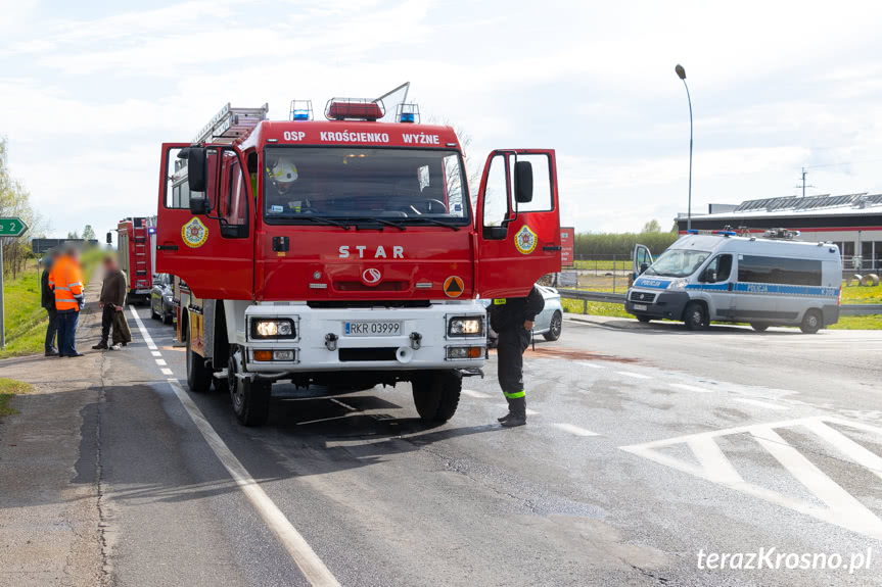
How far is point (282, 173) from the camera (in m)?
8.789
